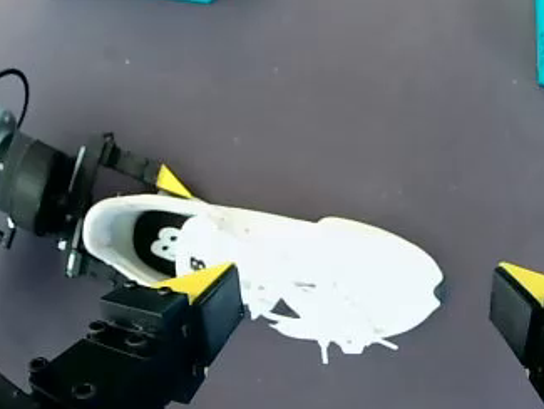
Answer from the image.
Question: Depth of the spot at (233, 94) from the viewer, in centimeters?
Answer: 36 cm from the camera.

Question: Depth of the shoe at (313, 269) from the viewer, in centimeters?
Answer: 25 cm from the camera.

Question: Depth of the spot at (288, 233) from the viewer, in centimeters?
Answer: 25 cm from the camera.

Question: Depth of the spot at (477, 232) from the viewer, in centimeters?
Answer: 30 cm from the camera.

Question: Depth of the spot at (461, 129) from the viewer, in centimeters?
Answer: 31 cm from the camera.

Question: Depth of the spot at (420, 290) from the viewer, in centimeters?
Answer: 25 cm from the camera.

